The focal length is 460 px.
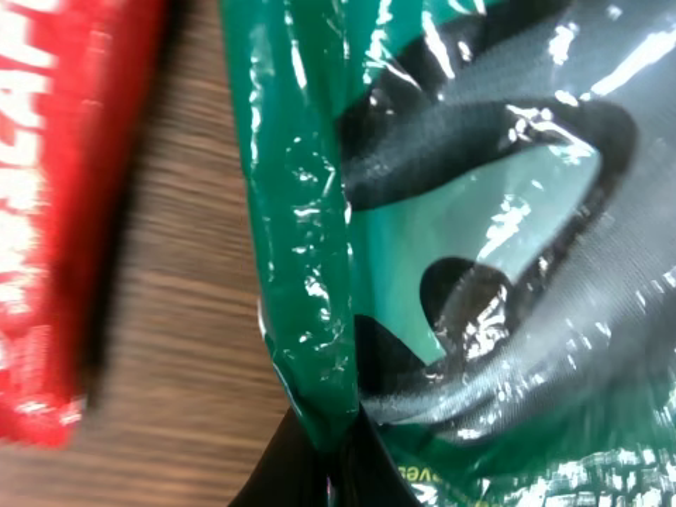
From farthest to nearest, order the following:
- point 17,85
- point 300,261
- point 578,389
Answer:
point 578,389, point 300,261, point 17,85

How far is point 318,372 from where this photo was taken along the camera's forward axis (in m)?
0.08

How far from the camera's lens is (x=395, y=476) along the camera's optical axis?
6.3 cm

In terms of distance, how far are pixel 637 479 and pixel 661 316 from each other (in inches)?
1.78

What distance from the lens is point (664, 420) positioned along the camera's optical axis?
0.354 feet

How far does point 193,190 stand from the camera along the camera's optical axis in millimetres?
75

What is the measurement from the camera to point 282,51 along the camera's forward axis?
67 millimetres

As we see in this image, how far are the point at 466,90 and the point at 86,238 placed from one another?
0.07m

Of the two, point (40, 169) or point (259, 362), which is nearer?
point (40, 169)

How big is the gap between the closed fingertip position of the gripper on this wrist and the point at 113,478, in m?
0.05

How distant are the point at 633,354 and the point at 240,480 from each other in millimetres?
91

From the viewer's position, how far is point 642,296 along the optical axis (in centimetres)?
9.4

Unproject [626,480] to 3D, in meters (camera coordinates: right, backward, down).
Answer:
(0.070, -0.112, 0.055)

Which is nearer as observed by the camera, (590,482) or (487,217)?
(487,217)

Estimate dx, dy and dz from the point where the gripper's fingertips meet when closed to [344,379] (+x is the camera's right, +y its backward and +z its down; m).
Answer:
(0.004, 0.013, -0.012)

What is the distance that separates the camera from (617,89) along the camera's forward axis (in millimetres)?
77

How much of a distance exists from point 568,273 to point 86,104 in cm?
8.8

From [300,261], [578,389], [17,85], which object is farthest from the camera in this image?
[578,389]

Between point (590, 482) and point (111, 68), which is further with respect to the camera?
point (590, 482)

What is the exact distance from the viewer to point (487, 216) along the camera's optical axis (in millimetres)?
83

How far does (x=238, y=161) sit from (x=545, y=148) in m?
0.05

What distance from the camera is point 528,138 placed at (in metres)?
0.08

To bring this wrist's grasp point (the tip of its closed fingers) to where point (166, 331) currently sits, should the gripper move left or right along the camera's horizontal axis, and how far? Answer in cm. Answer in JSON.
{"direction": "left", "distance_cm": 2.9}

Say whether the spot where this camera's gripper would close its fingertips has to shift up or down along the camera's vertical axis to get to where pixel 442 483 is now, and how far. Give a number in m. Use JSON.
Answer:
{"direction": "down", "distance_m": 0.018}

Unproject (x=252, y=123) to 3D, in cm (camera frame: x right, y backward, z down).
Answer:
(-1.3, -7.0, -2.0)

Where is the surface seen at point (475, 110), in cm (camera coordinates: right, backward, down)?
(2.2, -7.5, -2.3)
